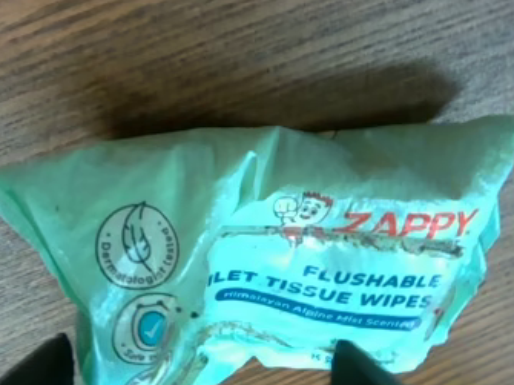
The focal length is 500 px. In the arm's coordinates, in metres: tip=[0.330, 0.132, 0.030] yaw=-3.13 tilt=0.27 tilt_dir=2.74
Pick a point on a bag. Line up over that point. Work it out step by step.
Bag: at (261, 243)
Spot straight below the gripper: (197, 354)
Offset right in the image: about 0.016 m
Offset up in the image: about 0.016 m
Image right, in the arm's axes = (cos(yaw), sin(yaw)) = (cos(-3.13), sin(-3.13)) = (-1.000, -0.012)
Image up, in the arm's axes = (-sin(yaw), cos(yaw)) = (0.012, -1.000)
Move = offset right * image right + offset up * image up = 0.016 * (-1.000, -0.012) + 0.016 * (0.012, -1.000) = (-0.016, -0.016) m
Target = tip + move = (0.330, 0.132) + (-0.016, -0.016) = (0.314, 0.116) m
Length of the move = sqrt((-0.016)^2 + (-0.016)^2) = 0.023 m
Lined up before moving (within 0.02 m)? 0.023 >= 0.02, so no
